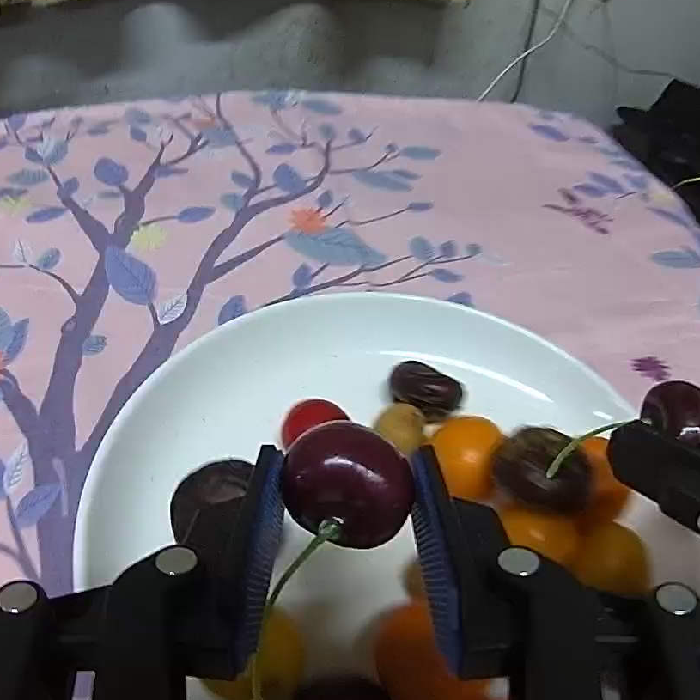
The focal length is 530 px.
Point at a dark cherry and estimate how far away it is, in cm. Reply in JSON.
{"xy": [344, 474], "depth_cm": 10.5}
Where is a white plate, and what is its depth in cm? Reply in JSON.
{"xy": [221, 397], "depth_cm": 22.9}
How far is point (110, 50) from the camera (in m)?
0.771
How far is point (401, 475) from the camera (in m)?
0.109
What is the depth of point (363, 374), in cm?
25.7
